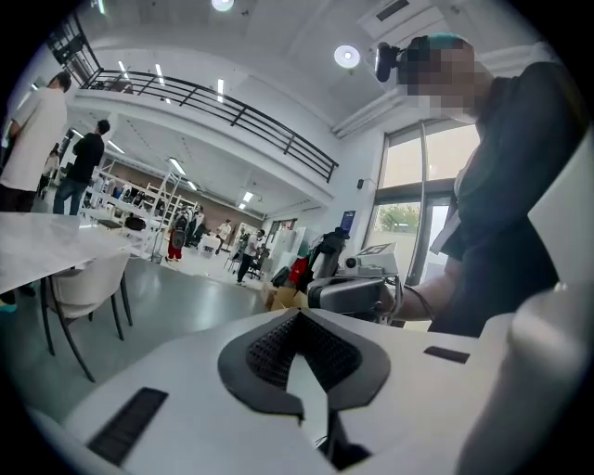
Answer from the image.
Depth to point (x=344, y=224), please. 257.9 cm
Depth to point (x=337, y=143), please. 356.9 cm
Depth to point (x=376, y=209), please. 241.5 cm
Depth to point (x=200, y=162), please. 343.3 cm
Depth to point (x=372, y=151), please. 253.9 cm
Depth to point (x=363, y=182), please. 251.4 cm
